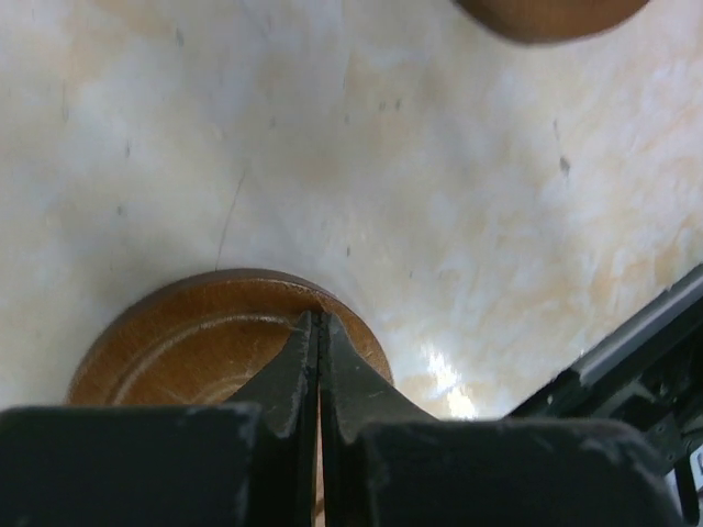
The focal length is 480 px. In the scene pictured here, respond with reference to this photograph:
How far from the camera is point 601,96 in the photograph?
187 millimetres

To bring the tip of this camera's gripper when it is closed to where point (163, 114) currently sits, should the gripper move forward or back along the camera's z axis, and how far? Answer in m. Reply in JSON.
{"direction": "back", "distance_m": 0.018}

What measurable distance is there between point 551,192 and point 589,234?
2.9 cm

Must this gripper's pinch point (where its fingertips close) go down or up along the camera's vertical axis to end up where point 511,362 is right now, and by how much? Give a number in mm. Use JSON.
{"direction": "down", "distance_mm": 23}

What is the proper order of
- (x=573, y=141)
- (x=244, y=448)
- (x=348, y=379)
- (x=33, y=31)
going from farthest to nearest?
(x=573, y=141)
(x=33, y=31)
(x=348, y=379)
(x=244, y=448)

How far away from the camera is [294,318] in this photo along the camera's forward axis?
14.9cm

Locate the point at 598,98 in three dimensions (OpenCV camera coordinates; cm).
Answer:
(9.4, -6.3, 18.7)

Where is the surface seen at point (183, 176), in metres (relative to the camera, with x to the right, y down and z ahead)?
(-0.050, -0.026, 0.137)

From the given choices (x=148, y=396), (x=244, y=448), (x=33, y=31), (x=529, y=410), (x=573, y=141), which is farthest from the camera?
(x=529, y=410)

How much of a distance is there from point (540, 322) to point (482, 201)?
6.3 cm

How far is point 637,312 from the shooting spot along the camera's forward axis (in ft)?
0.74

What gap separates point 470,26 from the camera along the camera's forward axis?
0.16 m

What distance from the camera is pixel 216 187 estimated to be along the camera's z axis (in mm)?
141

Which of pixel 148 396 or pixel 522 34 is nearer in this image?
pixel 148 396

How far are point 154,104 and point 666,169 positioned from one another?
20.6 centimetres

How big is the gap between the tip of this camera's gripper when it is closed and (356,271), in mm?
26

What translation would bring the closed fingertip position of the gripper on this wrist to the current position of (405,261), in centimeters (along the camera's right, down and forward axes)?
(2.9, -2.0, 2.4)

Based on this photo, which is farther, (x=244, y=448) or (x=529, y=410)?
(x=529, y=410)

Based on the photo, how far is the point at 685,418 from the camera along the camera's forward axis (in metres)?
0.24

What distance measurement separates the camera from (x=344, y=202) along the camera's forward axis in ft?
0.52

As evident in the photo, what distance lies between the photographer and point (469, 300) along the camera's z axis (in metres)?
0.19

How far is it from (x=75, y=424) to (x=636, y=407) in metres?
0.25

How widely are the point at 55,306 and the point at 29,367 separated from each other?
0.067ft

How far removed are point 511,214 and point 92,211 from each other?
14.5cm

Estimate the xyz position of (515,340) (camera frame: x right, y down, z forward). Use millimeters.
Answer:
(68, 32, 202)

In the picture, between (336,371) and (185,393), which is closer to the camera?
(336,371)

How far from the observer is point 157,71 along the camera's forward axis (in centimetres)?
12.7
